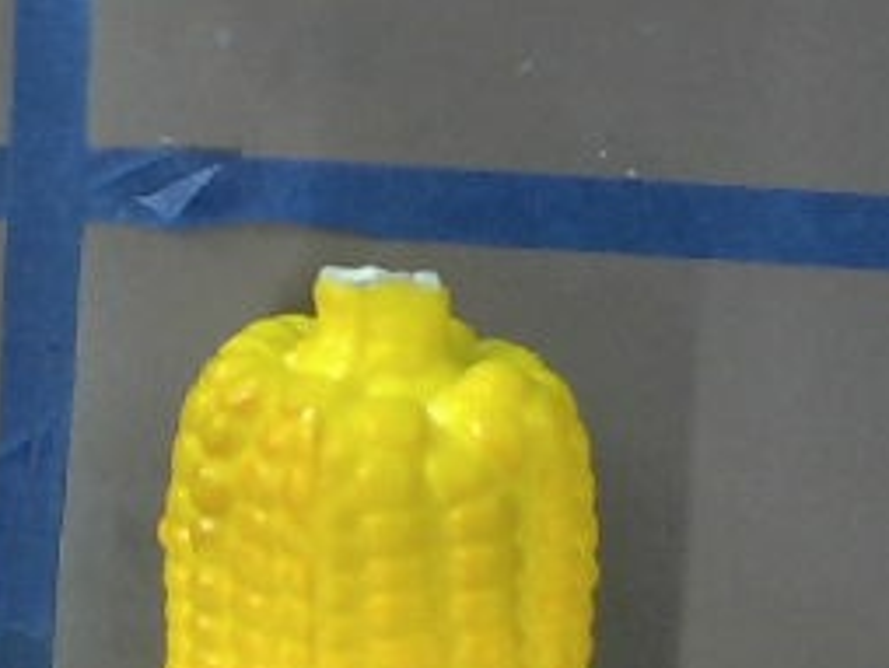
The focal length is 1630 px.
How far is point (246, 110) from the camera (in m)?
0.21
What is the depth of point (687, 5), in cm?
20.7
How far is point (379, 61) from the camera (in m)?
0.21
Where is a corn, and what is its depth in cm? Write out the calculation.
Position in the image: (376, 529)
Edges: (169, 634), (589, 634)
Span in the image = 589 − 169 = 420 px
True span ≈ 4.7 cm
Depth = focal length × true span / span in the image = 1630 × 4.7 / 420 = 18.2 cm
